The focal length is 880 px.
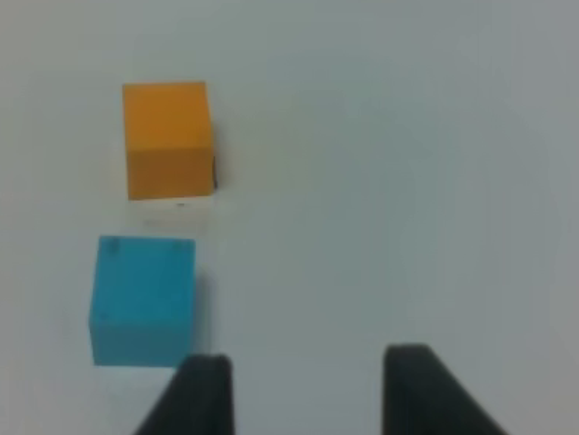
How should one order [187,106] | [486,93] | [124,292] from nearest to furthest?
[124,292] → [187,106] → [486,93]

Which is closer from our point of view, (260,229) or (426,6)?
(260,229)

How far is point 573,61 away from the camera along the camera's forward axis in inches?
20.24

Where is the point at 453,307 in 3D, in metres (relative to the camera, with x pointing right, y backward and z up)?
(0.074, -0.409, -0.041)

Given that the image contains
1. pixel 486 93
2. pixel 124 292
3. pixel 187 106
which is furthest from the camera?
pixel 486 93

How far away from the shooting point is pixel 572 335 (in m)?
0.406

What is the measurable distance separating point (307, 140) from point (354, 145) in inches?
0.97

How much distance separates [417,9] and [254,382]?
0.861 ft

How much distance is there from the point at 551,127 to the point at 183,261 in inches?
8.92

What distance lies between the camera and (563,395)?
38.8cm

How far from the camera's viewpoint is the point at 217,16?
510 mm

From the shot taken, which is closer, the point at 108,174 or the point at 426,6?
the point at 108,174

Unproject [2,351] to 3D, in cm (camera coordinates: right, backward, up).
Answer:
(-12.1, -37.5, -5.6)

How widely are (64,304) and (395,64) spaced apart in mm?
230

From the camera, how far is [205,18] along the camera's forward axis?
1.667 feet

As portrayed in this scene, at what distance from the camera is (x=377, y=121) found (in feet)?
1.554

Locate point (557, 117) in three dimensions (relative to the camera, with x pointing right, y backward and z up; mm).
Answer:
(145, -487, 55)

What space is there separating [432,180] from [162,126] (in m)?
0.141

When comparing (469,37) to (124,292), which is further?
(469,37)

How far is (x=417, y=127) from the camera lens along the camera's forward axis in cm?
47.3

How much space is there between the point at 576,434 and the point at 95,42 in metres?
0.313

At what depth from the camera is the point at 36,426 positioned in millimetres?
358

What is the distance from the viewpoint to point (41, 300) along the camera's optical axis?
15.42 inches
